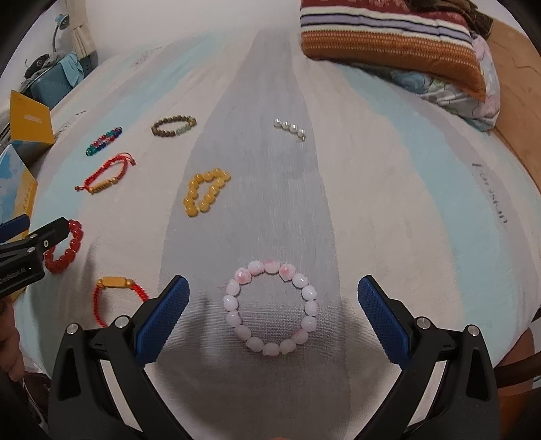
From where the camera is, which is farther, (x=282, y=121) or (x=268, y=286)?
(x=282, y=121)

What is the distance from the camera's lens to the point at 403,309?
0.241 feet

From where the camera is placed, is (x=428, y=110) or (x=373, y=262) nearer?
(x=373, y=262)

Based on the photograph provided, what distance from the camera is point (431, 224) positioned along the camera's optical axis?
0.186 meters

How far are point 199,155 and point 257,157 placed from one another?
68 millimetres

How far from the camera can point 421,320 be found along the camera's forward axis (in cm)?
6.3

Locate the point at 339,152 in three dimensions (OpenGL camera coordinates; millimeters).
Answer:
(78, 84, -238)

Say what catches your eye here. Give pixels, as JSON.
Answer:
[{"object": "striped pillow", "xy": [388, 40]}, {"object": "yellow bead bracelet", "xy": [205, 192]}, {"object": "pink bead bracelet", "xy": [270, 307]}, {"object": "short pearl strand", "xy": [290, 127]}, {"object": "wooden headboard", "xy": [517, 81]}]

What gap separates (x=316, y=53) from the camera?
0.532 meters

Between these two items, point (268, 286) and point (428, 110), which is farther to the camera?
point (428, 110)

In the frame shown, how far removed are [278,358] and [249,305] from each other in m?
0.045

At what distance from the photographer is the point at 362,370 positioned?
118mm

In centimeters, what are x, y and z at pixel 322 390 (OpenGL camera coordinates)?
(3.3, -12.3, -11.0)

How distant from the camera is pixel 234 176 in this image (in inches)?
8.12

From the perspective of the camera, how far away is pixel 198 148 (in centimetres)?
22.8

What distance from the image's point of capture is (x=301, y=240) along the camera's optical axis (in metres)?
0.173

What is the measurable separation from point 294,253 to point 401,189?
0.154 m
